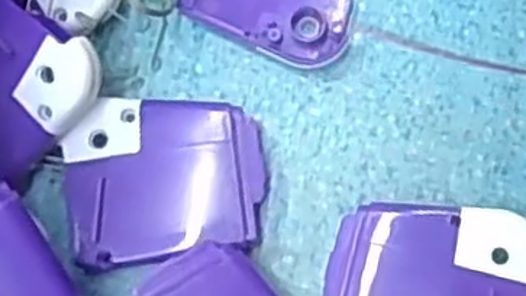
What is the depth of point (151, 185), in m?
0.275
